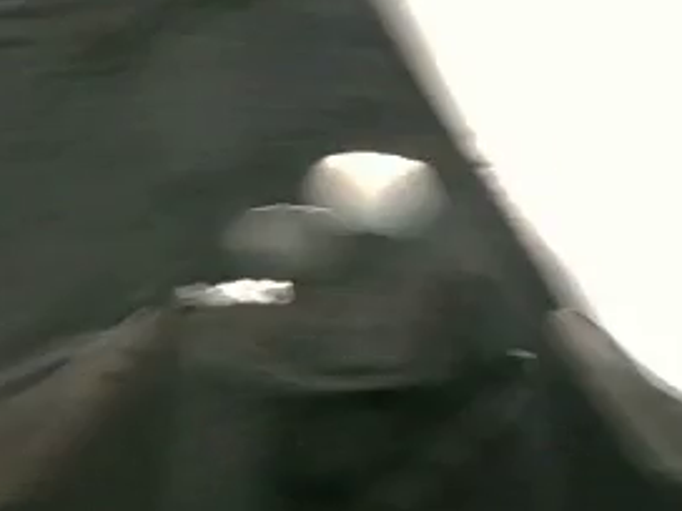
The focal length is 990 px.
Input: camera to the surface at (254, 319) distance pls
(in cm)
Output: 20.7 cm
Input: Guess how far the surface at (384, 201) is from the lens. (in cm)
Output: 21.0 cm
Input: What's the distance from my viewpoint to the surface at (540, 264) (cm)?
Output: 20.8 cm
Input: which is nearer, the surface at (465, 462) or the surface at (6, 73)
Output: the surface at (465, 462)
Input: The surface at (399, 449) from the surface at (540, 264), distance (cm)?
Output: 4.9 cm
